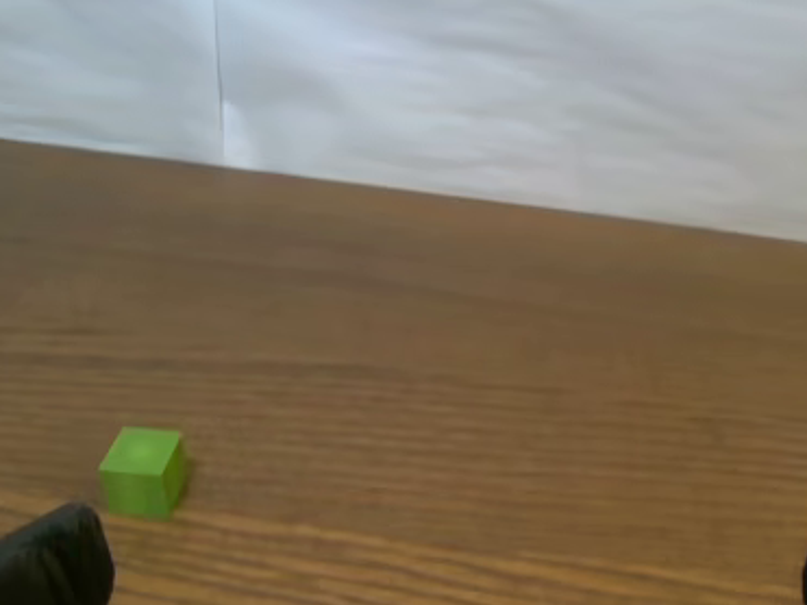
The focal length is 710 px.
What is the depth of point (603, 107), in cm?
59.0
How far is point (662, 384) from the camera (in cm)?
42.9
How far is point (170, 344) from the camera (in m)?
0.411
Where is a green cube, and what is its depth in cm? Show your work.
Position in the image: (144, 471)
Opposite edges: (98, 468), (187, 477)
Size in the image = sqrt((187 - 98)^2 + (477 - 468)^2) = 89 px
Physical size: about 3.6 cm
Depth = focal length * physical size / size in the image = 710 * 3.6 / 89 = 28.7 cm
